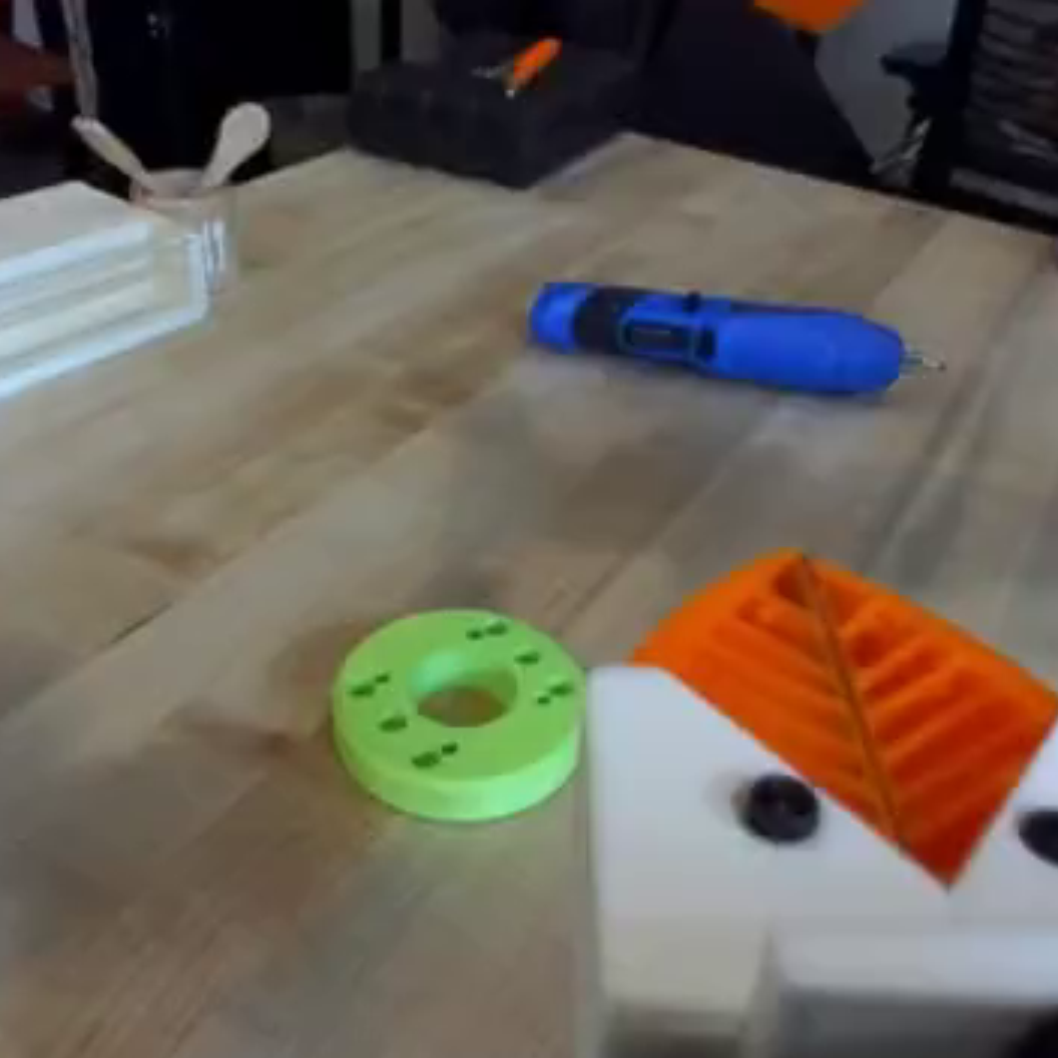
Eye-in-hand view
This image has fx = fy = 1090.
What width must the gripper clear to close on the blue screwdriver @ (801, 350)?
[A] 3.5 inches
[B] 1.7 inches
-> B
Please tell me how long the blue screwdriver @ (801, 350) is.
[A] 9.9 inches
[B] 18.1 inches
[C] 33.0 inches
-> A
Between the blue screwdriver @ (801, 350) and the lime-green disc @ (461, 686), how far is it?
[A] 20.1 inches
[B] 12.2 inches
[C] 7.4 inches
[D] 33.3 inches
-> B
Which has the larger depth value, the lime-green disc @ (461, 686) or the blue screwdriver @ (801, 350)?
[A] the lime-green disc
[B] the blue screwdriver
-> B
